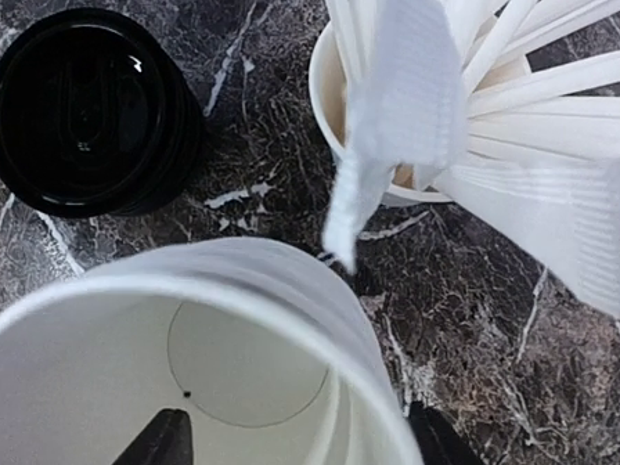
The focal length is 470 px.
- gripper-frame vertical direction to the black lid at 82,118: up
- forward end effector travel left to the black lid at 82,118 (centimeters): 13
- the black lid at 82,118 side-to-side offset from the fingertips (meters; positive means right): -0.10
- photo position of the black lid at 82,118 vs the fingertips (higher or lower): higher
